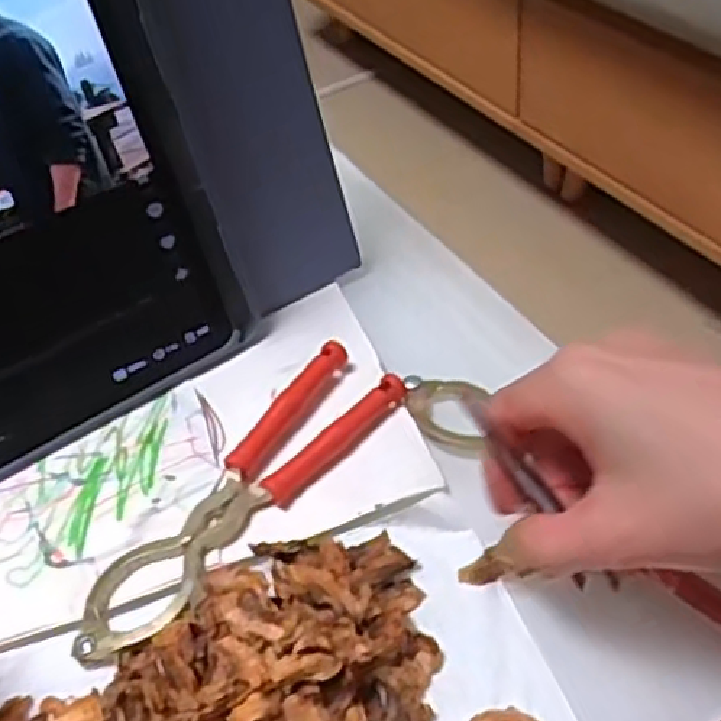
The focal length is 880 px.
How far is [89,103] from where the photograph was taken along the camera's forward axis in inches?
13.09

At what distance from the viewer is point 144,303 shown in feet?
1.236

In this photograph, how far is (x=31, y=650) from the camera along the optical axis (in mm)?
315

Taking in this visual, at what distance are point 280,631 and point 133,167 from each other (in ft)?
0.624

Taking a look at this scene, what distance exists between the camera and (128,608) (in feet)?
1.061

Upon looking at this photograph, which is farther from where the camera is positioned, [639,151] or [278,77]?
[639,151]

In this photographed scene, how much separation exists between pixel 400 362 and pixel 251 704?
0.181 meters

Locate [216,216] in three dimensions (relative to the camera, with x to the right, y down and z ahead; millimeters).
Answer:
(-62, -62, 381)

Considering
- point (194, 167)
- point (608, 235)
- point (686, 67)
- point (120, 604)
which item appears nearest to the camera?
point (120, 604)

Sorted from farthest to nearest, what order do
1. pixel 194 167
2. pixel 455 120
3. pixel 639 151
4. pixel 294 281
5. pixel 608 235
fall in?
pixel 455 120
pixel 608 235
pixel 639 151
pixel 294 281
pixel 194 167

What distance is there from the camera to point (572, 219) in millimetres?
1373

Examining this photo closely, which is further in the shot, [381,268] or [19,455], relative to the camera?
[381,268]

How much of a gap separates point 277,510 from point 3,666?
110 millimetres

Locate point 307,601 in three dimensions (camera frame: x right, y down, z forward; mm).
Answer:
(-17, 79, 289)

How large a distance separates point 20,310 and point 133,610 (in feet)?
0.414

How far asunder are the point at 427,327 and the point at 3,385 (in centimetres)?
19.1

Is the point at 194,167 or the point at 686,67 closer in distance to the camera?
the point at 194,167

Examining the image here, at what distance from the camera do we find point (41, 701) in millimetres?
302

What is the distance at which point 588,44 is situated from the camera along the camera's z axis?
1040 mm

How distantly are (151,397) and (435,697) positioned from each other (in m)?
0.187

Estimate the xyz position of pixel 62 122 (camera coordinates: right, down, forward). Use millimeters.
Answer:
(-112, -89, 331)

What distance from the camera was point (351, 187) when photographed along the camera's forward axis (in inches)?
20.08

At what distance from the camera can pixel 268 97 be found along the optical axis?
379 mm
